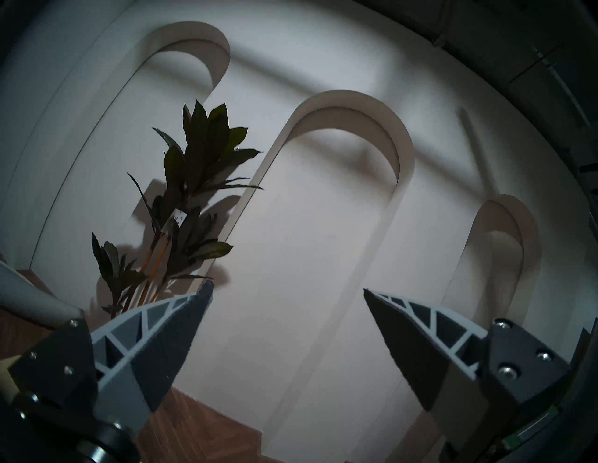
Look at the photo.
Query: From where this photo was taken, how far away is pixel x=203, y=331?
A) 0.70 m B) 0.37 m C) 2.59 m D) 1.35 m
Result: D)
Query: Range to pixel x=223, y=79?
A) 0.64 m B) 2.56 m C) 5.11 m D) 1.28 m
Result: D)
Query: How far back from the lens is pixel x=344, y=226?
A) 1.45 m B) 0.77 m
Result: A)
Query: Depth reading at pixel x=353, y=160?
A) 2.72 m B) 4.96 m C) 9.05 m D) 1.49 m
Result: D)
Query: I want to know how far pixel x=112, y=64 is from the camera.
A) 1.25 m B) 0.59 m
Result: A)
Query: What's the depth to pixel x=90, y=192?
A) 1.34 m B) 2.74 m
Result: A)
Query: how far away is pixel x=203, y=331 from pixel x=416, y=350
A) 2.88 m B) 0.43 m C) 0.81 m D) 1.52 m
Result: D)
